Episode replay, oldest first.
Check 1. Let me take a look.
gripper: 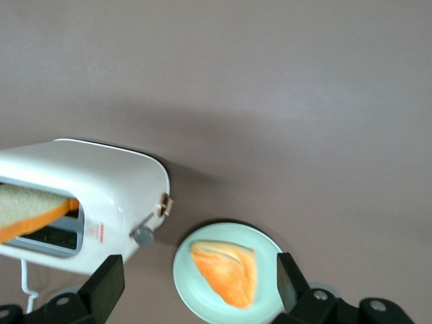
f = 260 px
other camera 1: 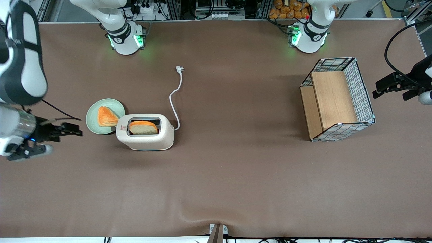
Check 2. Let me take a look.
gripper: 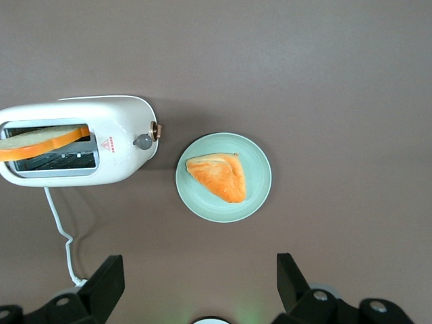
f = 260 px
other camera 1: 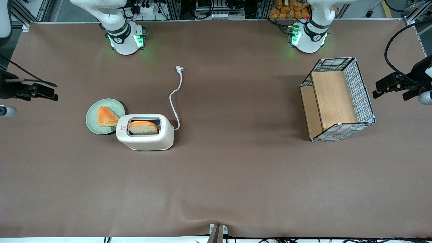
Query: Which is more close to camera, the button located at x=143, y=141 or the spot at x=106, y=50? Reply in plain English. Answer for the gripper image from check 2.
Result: Out of the button located at x=143, y=141 and the spot at x=106, y=50, closest to the camera is the button located at x=143, y=141.
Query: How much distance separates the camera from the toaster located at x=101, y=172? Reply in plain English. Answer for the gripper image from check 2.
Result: Relative to the camera, the toaster located at x=101, y=172 sits at a depth of 39.7 cm.
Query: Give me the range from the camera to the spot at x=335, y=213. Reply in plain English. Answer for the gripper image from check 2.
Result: The camera sees the spot at x=335, y=213 at a depth of 58.4 cm.
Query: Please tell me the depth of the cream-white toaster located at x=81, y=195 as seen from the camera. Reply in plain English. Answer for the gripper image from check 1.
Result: The distance from the camera to the cream-white toaster located at x=81, y=195 is 29.0 cm.
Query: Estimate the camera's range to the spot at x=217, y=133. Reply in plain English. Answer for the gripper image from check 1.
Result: The depth of the spot at x=217, y=133 is 42.2 cm.
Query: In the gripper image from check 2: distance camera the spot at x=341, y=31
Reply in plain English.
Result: The camera is separated from the spot at x=341, y=31 by 47.9 cm.
